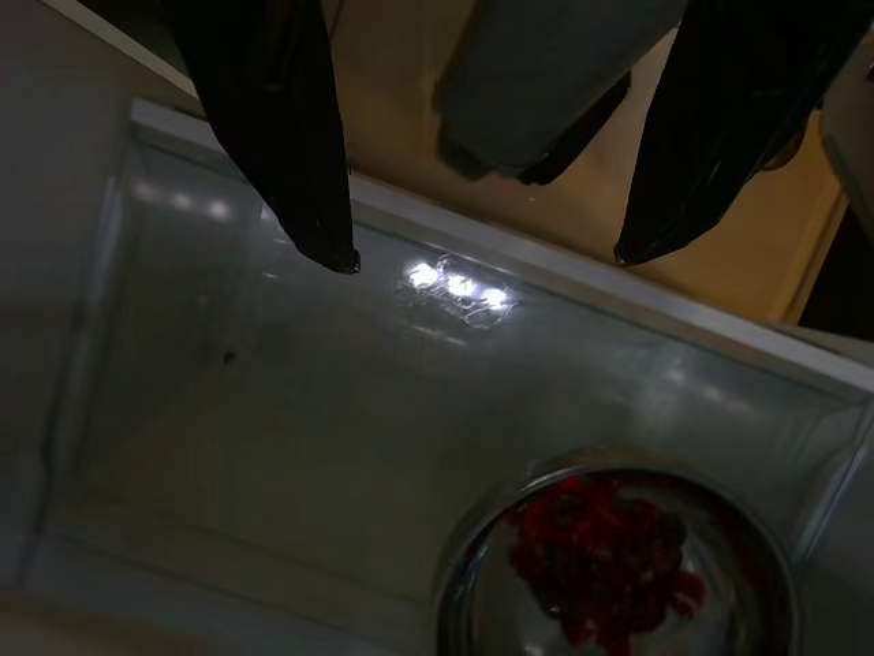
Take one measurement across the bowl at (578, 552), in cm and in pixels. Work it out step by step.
Physical size ≈ 16.1 cm
Edges: (444, 552), (781, 552)
Size in pixels = 781 − 444 = 337 px
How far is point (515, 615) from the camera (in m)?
0.30
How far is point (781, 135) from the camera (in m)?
0.07
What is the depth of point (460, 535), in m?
0.27
